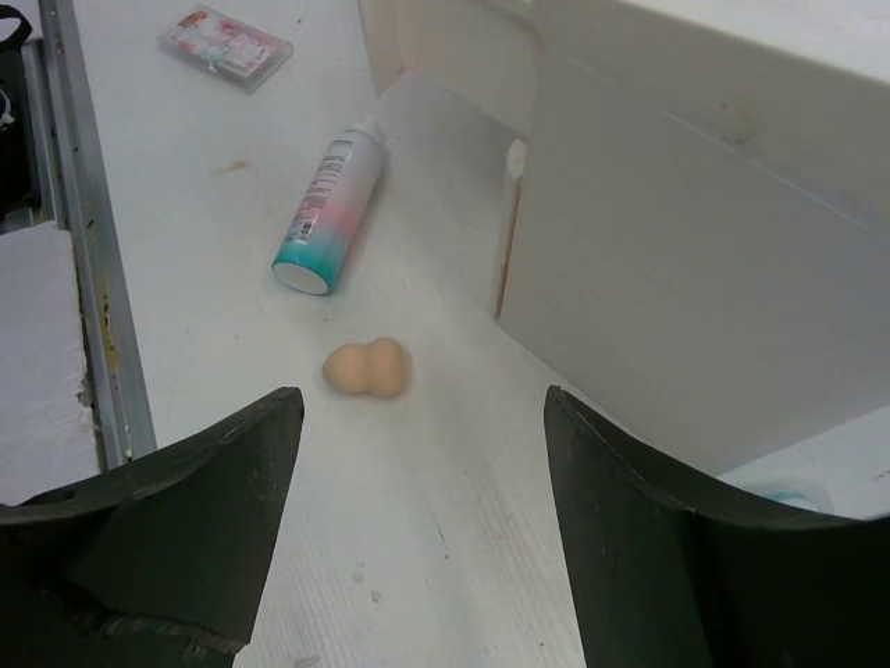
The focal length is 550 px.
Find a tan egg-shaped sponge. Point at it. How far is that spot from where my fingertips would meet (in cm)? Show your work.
Where the fingertips would meet: at (422, 403), depth ≈ 14.9 cm
Tan egg-shaped sponge: at (376, 368), depth ≈ 34.8 cm
Forward = object depth - fingertip depth = 34.8 - 14.9 = 19.9 cm
Right of the fingertips ≈ -3.8 cm
Down from the fingertips ≈ 0.0 cm
Distance = sqrt(forward^2 + right^2 + down^2) = sqrt(19.9^2 + (-3.8)^2 + 0.0^2) = 20.3 cm
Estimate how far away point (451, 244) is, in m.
0.425
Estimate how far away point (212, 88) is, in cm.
50.1
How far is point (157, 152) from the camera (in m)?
0.471
